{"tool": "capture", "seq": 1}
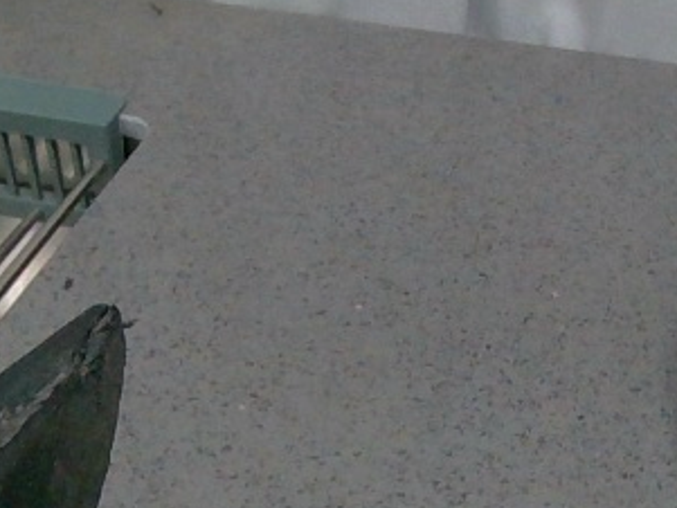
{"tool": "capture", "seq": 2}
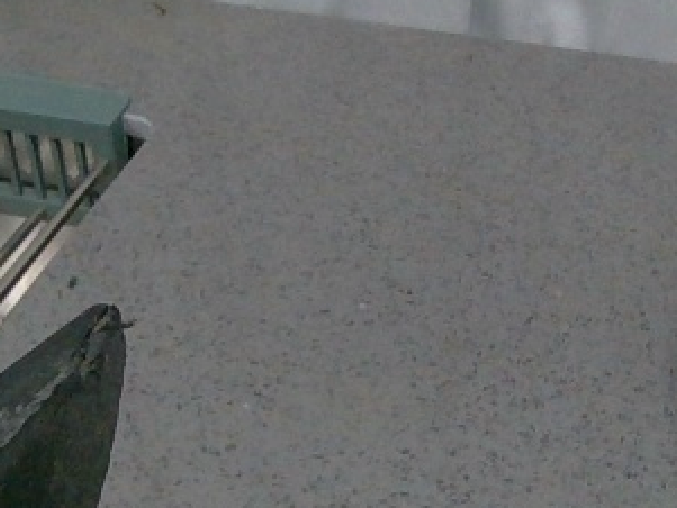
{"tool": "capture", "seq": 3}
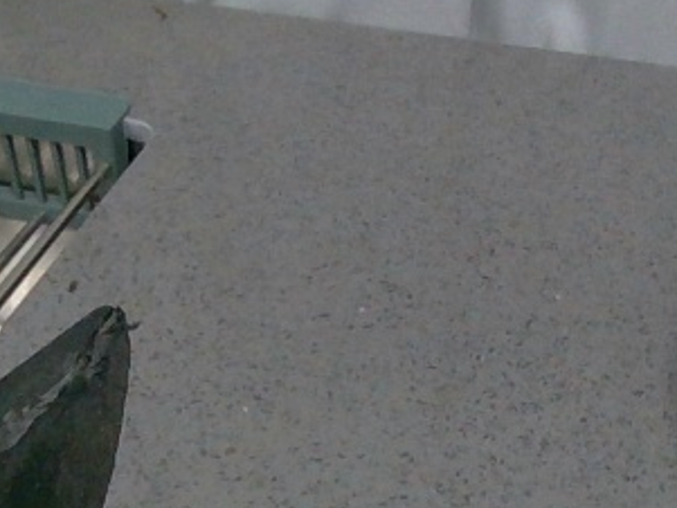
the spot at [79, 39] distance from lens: 666 mm.
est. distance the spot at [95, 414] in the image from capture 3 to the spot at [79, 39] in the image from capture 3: 622 mm.
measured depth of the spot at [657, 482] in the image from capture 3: 357 mm.
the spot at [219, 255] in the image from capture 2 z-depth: 466 mm.
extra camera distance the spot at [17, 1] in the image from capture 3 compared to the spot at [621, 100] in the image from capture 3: 110 mm.
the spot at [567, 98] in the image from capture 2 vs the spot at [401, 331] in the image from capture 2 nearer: The spot at [401, 331] in the image from capture 2.
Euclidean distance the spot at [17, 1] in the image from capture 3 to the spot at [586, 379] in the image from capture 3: 547 mm.
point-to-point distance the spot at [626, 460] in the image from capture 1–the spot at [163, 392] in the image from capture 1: 195 mm.
